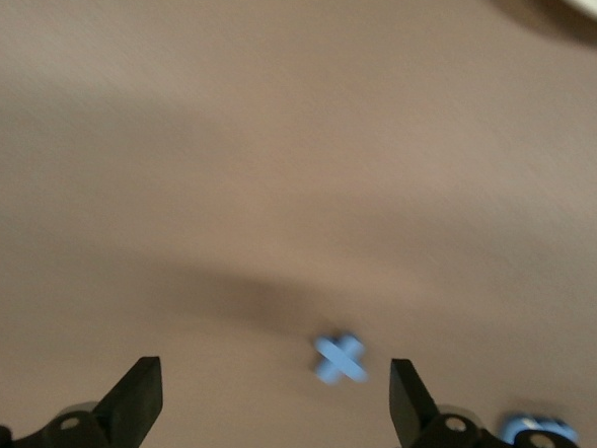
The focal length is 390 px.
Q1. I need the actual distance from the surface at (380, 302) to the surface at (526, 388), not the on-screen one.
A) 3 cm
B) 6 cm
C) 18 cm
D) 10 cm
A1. D

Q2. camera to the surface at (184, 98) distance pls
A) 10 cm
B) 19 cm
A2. B

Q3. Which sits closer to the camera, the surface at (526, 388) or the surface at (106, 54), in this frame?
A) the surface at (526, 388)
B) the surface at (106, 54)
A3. B

